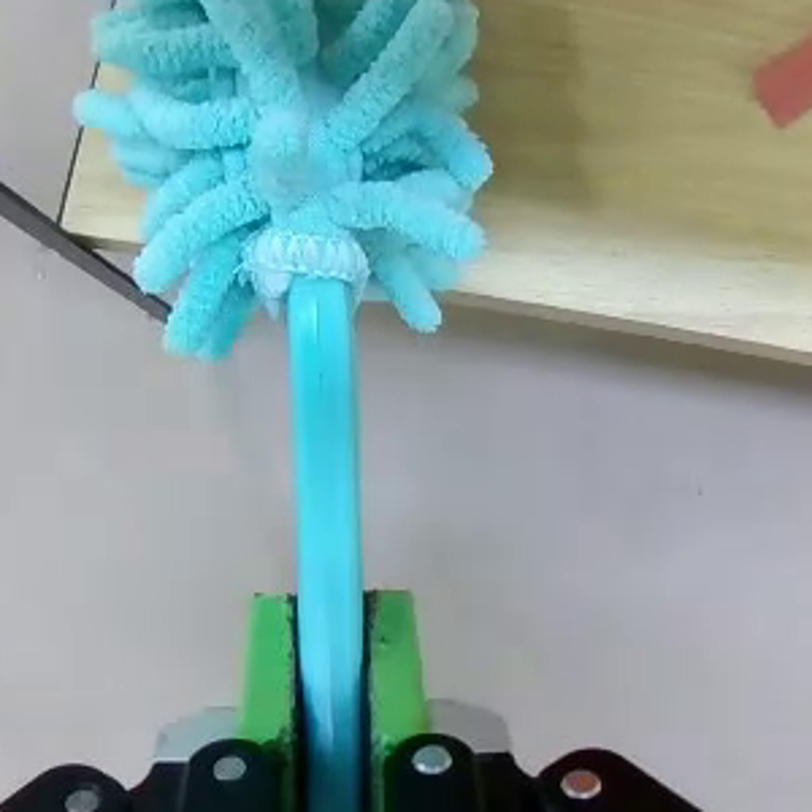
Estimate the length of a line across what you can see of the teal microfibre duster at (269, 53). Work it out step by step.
Physical span ≈ 5.3 cm
Opposite edges: (127, 67), (474, 35)
Span in pixels = √((474 − 127)² + (67 − 35)²) = 348 px
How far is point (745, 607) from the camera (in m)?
0.35
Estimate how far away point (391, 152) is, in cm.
14.0
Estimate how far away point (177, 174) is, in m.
0.15
